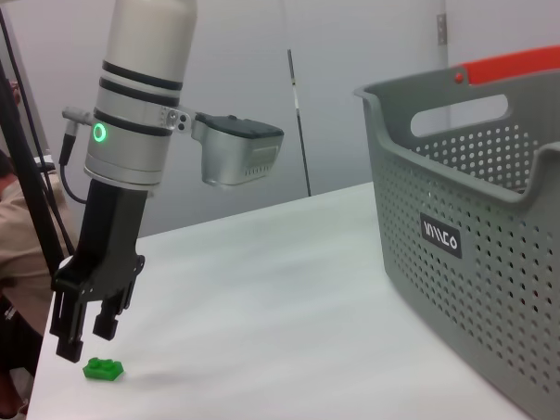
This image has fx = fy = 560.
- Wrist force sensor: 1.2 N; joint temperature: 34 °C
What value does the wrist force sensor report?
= The wrist force sensor reports 1.2 N.
- How much distance separates the camera from the bin at column 484, row 239 (cm)?
= 36.4
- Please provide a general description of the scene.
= A silver and black robotic arm with a two-fingered gripper is positioned above a small green toy brick on a white table. A large grey perforated basket with a red-orange handle stands on the right. Pale panels form the background, and a person is partly visible at the left edge.
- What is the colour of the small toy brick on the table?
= Bright green.
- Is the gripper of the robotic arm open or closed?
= The gripper is open.
- Based on this photo, what's the distance between point column 446, row 158 and point column 146, row 275 (cm)?
= 37.9
- Could you tell me how far apart the bin at column 484, row 239 and point column 214, row 415 really are (cm)?
= 23.9
